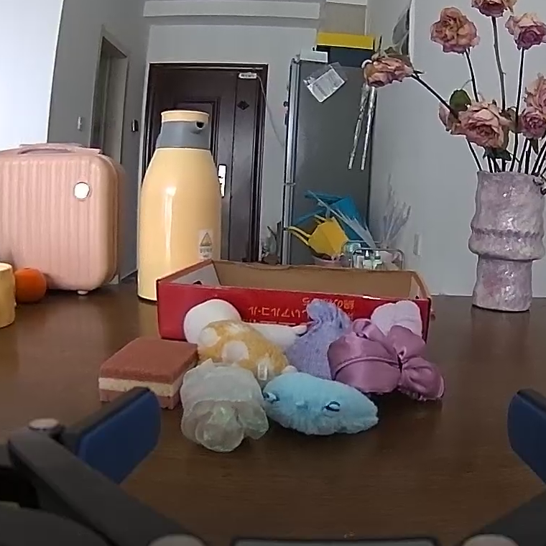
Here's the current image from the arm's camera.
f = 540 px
Input: If this image were projected onto a thin translucent screen, which side of the blue plush fish at x=308, y=404 would the layered cake-look sponge at x=156, y=365 seem to be on, left or right, to someone standing behind the screen?
A: left
B: right
Output: B
Input: Taking horizontal pixel position as a number rising toward the right, does the blue plush fish at x=308, y=404 score higher than the layered cake-look sponge at x=156, y=365?
A: no
B: yes
Output: B
